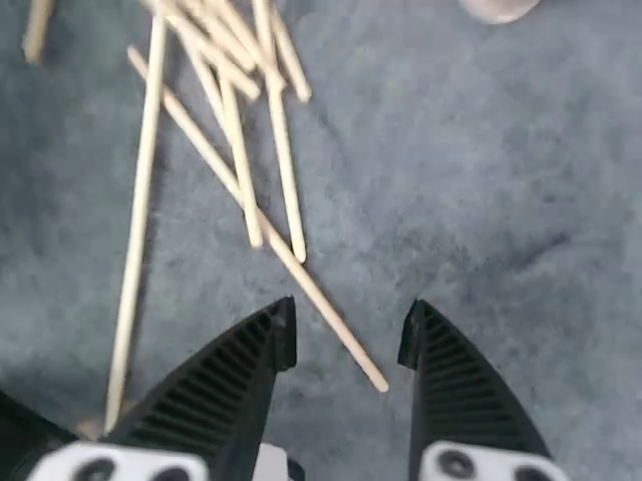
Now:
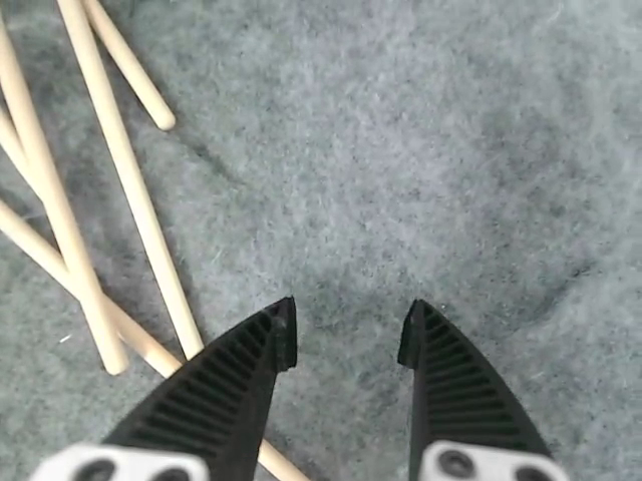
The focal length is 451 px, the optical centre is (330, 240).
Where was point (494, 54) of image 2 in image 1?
[526, 85]
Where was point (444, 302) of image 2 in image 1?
[461, 245]
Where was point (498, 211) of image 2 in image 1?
[507, 193]
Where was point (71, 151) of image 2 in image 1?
[245, 106]
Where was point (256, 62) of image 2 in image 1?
[366, 68]
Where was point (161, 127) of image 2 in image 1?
[301, 99]
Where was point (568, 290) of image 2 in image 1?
[545, 252]
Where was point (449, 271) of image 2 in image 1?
[467, 226]
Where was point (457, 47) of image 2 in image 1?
[502, 77]
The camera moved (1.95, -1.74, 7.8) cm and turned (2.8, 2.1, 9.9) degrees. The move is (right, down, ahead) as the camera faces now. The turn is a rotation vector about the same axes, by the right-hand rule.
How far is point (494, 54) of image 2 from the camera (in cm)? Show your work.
Same point in image 1: (526, 85)
Lens distortion: small
Corrected for the turn = (526, 85) rotated by (-2.8, -2.1, -9.9) degrees = (477, 82)
Parallax in y = 82 - 54 = 28 px
Pixels from centre = 82 - 240 = -158 px
Depth = (focal length * move down - pixels from centre * move ahead) / parallax = (451 * (-1.74) - (-158) * 7.8) / 28 = (-784.74 - (-1232.4)) / 28 = 447.66 / 28 = 16.0 cm
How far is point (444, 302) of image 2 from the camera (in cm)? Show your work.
Same point in image 1: (461, 245)
Lens distortion: small
Corrected for the turn = (461, 245) rotated by (-2.8, -2.1, -9.9) degrees = (444, 246)
Parallax in y = 246 - 302 = -56 px
Pixels from centre = 246 - 240 = 6 px
Depth = (focal length * move down - pixels from centre * move ahead) / parallax = (451 * (-1.74) - 6 * 7.8) / (-56) = (-784.74 - 46.8) / (-56) = -831.54 / (-56) = 14.8 cm
